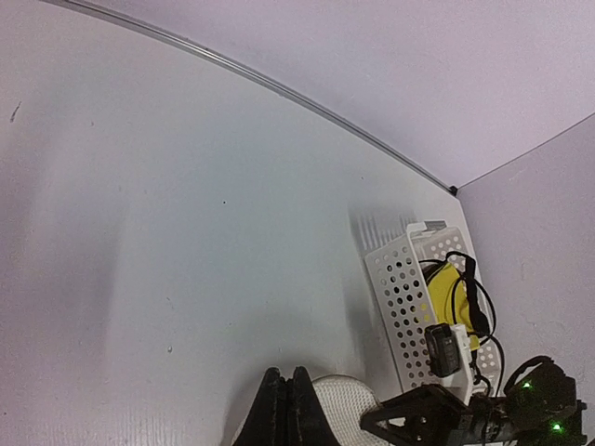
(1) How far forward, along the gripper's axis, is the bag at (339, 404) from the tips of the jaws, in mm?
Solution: approximately 102 mm
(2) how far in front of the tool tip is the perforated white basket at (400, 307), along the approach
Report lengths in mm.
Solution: approximately 228 mm
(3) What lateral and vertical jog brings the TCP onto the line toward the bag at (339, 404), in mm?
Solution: 49 mm right, then 187 mm down
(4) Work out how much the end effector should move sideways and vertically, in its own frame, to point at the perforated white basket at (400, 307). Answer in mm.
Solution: 140 mm right, then 174 mm down
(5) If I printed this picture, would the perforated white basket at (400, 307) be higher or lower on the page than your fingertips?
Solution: higher
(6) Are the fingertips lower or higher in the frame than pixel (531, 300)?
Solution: lower
